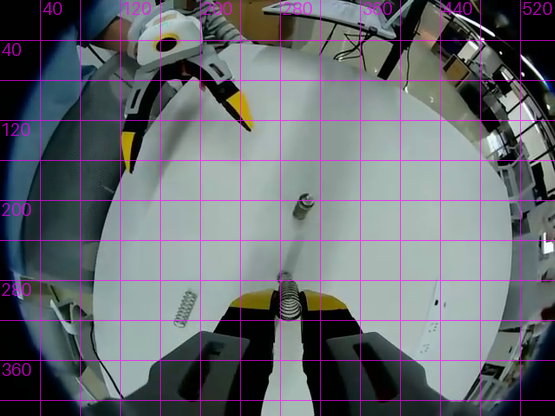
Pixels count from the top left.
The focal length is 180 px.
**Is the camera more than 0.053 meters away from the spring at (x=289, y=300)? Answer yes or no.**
yes

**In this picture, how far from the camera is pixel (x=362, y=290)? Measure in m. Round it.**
~0.21 meters

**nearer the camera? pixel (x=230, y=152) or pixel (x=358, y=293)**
pixel (x=358, y=293)

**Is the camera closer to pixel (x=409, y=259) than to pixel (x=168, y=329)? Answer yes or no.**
no

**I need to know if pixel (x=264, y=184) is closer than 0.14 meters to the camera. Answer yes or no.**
no

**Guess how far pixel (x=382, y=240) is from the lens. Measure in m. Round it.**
~0.23 meters

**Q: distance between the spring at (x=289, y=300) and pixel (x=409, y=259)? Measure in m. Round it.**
~0.22 meters

